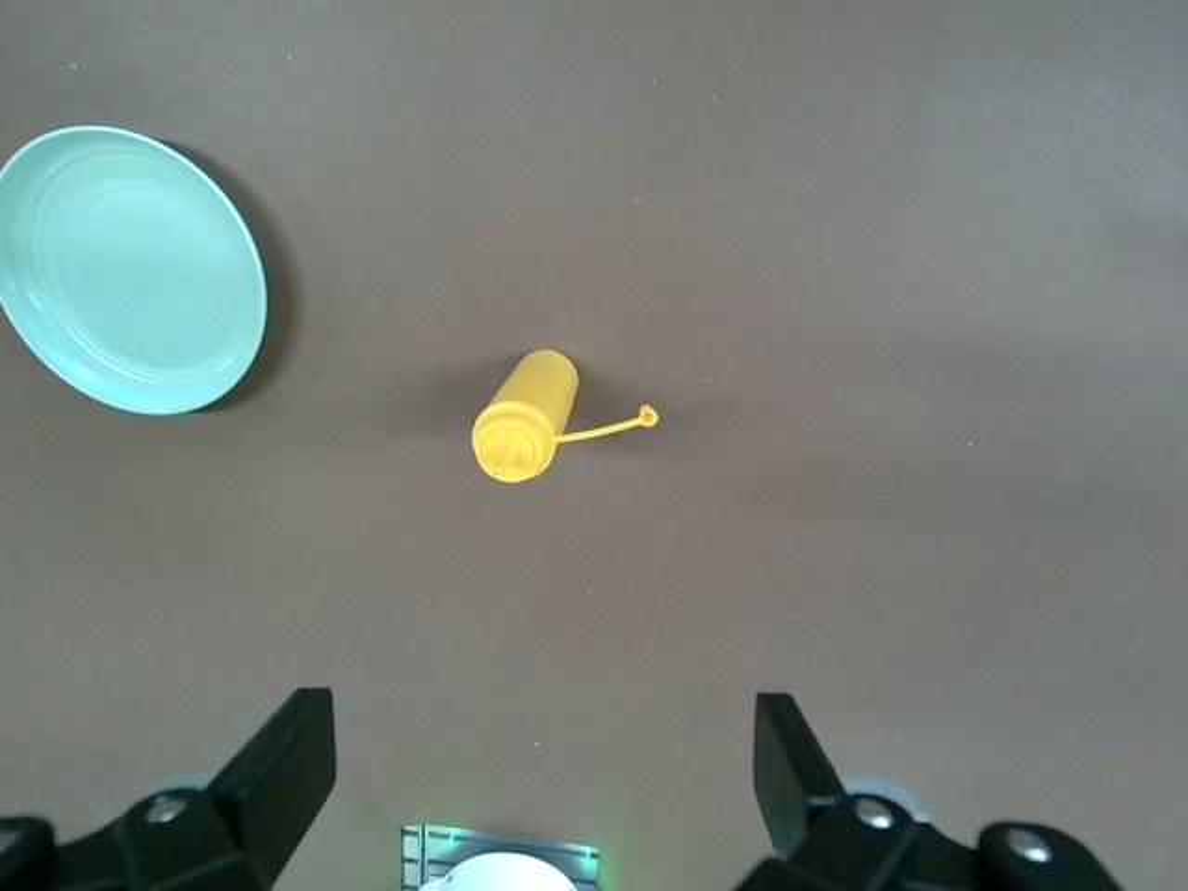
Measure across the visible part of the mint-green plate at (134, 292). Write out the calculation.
True size ≈ 19.8 cm
Edges: (132, 132), (132, 411)
Size in the image = 411 − 132 = 279 px
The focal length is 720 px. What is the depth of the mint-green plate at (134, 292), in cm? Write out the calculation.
Distance from the camera = focal length × true size ÷ size in the image = 720 × 19.8 ÷ 279 = 51.1 cm
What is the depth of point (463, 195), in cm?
49.1
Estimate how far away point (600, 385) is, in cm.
53.1
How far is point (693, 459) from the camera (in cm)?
54.7
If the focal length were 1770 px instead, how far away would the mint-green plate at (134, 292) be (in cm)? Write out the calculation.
Distance from the camera = focal length × true size ÷ size in the image = 1770 × 19.8 ÷ 279 = 125.6 cm
